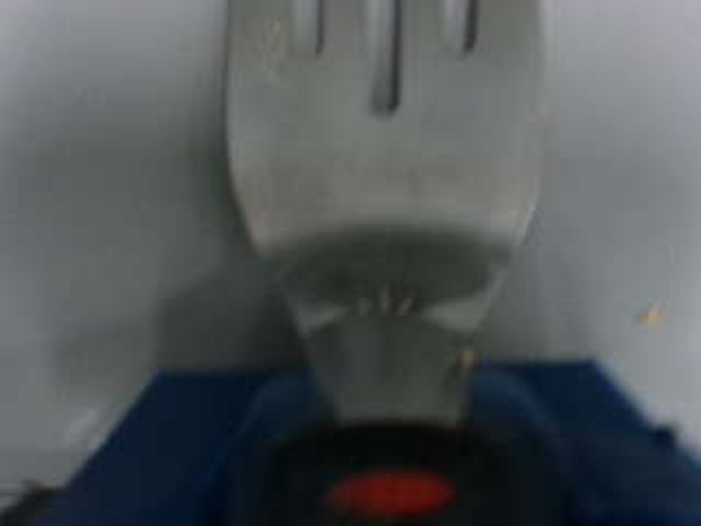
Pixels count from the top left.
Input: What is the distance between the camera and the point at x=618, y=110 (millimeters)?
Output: Around 96 mm.
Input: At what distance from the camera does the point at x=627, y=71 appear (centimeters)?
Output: Roughly 10 cm from the viewpoint.
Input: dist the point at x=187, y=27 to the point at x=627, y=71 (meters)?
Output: It comes to 0.06 m.
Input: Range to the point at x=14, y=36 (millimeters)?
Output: Its depth is about 97 mm.
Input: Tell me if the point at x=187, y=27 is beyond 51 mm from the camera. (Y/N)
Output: Y
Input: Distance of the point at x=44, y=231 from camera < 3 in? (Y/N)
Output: N
